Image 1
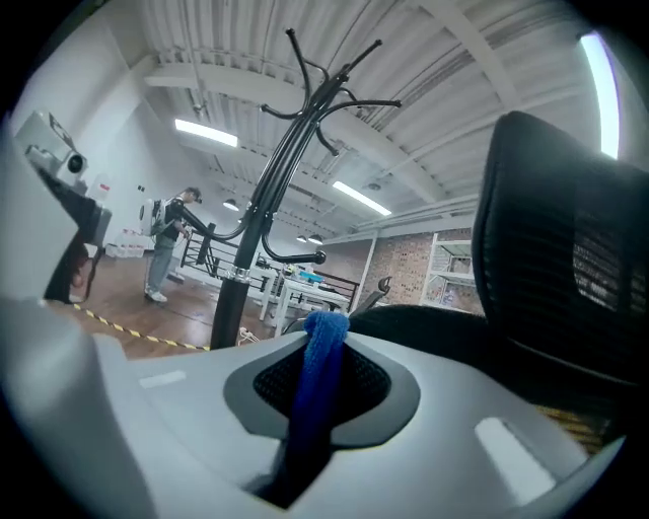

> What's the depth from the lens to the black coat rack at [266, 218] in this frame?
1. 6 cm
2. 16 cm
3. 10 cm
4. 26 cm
4. 26 cm
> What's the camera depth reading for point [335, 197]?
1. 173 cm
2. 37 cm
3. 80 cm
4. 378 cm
4. 378 cm
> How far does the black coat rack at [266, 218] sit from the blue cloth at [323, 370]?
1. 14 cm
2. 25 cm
2. 25 cm
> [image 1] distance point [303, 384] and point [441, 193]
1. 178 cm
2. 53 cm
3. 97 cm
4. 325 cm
4. 325 cm
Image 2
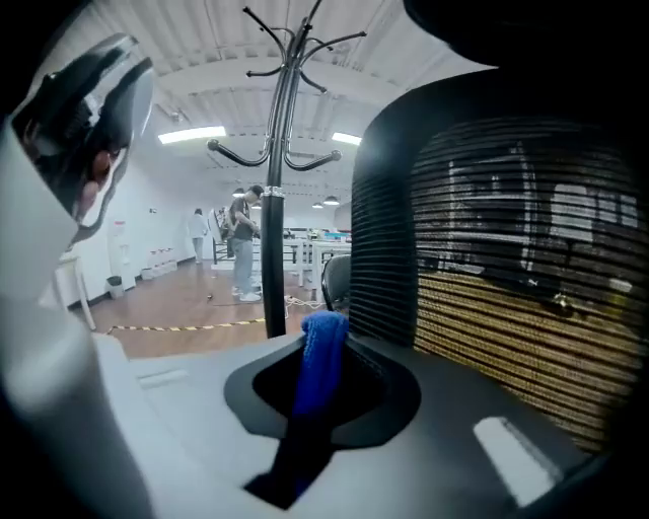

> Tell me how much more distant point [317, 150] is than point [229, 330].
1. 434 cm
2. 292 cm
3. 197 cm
3. 197 cm
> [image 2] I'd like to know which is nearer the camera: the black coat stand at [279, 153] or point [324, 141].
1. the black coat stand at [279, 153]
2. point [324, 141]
1. the black coat stand at [279, 153]
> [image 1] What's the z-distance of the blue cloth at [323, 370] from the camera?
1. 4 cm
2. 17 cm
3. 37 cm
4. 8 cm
4. 8 cm
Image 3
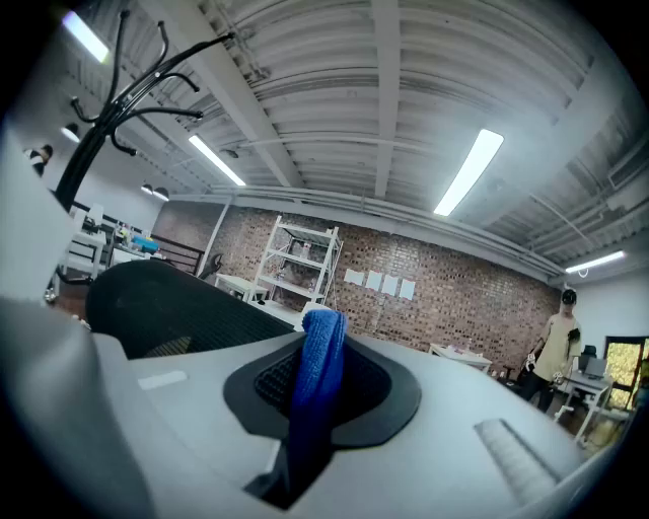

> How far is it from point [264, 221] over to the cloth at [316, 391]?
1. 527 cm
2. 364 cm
2. 364 cm
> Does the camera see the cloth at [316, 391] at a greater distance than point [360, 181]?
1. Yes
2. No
2. No
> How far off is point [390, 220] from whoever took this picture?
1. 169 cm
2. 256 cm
2. 256 cm
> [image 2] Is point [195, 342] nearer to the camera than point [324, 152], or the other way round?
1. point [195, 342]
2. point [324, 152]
1. point [195, 342]
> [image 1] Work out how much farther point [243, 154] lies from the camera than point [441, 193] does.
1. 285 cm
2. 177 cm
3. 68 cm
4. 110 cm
3. 68 cm
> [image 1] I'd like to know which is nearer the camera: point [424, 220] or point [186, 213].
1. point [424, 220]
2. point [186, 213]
2. point [186, 213]
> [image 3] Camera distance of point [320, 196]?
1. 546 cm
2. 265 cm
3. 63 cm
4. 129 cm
2. 265 cm
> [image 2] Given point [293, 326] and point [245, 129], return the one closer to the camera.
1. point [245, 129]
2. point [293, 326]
2. point [293, 326]
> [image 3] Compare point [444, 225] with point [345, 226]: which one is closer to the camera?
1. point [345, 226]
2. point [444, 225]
2. point [444, 225]
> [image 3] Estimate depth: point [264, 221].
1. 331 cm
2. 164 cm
1. 331 cm
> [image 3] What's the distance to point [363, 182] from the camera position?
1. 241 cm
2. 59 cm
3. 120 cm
1. 241 cm
